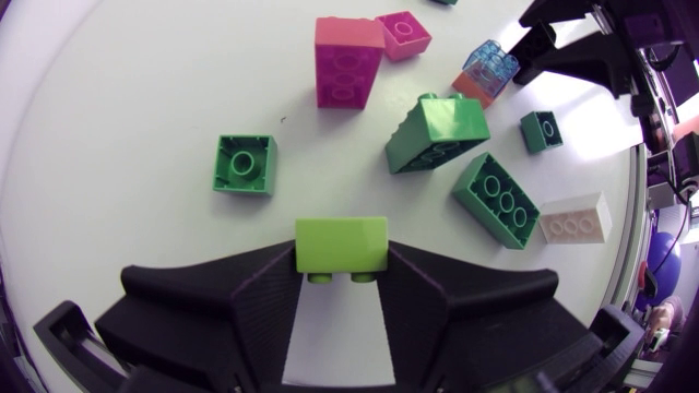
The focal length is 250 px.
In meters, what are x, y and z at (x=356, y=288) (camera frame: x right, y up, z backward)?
(0.011, -0.065, -0.136)

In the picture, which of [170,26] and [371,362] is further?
[170,26]

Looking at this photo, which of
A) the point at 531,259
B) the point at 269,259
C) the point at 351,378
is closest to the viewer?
the point at 269,259

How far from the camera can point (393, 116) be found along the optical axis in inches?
6.18

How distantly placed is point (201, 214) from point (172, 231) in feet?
0.089

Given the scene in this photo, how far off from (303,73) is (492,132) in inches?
5.74

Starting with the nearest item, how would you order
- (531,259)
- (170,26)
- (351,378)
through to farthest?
(351,378)
(531,259)
(170,26)

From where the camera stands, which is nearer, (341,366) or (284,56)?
(341,366)

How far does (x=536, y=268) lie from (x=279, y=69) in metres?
0.252

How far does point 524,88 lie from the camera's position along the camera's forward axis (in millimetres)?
172

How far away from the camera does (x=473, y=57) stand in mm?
132

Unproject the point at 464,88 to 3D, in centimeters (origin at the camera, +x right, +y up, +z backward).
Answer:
(9.3, 6.5, -15.7)

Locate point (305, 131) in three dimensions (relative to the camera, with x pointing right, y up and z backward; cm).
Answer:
(-2.0, 2.9, -15.2)

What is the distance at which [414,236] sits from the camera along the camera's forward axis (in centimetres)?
14.3

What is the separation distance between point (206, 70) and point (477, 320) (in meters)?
0.205

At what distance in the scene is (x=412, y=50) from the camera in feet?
0.518

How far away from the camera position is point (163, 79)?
15.5cm

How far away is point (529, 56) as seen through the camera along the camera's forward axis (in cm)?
14.1

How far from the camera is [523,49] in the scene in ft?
0.472

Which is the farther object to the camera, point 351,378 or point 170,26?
point 170,26

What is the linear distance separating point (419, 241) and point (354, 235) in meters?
0.075

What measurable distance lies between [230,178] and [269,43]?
0.108m

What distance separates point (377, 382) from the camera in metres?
0.123
